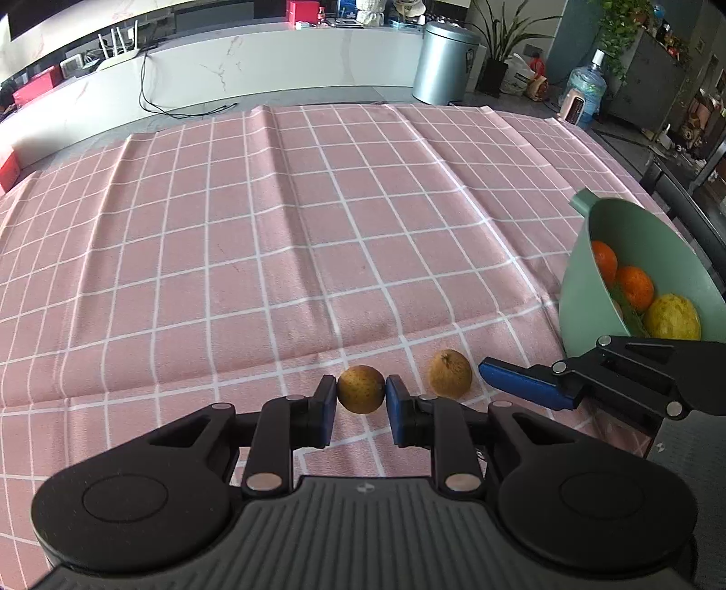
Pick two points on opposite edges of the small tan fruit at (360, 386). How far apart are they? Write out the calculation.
Actual size ≈ 2.1 cm
Opposite edges: (360, 365), (360, 413)
Size in pixels = 413 - 365 = 48 px
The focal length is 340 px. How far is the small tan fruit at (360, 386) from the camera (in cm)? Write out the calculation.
Distance from the camera = focal length · actual size / size in pixels = 340 · 2.1 / 48 = 14.9 cm
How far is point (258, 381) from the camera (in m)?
0.183
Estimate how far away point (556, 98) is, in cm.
184.0
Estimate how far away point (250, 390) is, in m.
0.180
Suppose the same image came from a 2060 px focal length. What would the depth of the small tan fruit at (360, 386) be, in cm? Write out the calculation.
Distance from the camera = focal length · actual size / size in pixels = 2060 · 2.1 / 48 = 90.1 cm
